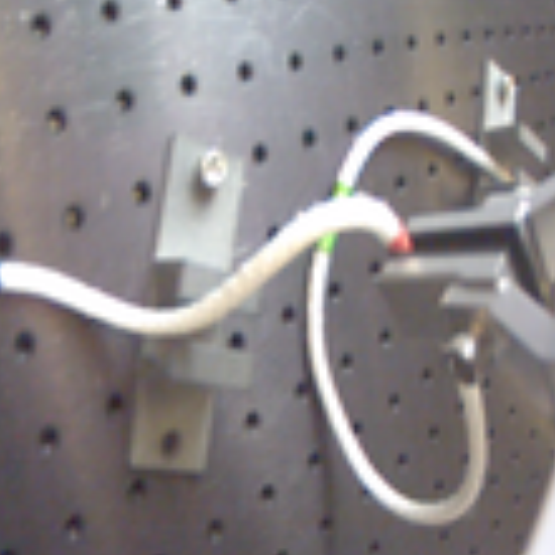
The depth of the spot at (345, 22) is 22.2 centimetres.
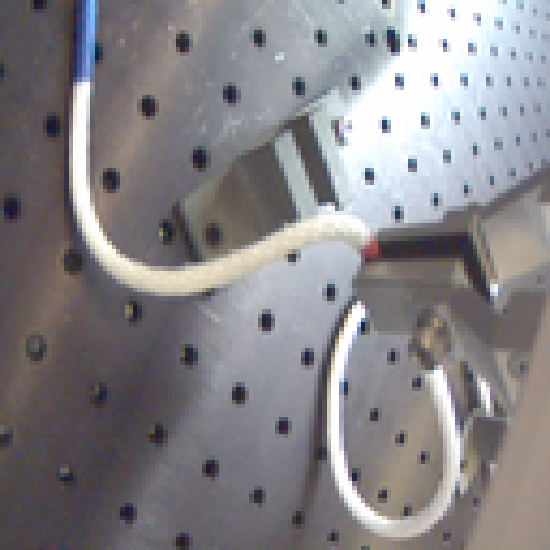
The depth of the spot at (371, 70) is 21.2 centimetres.
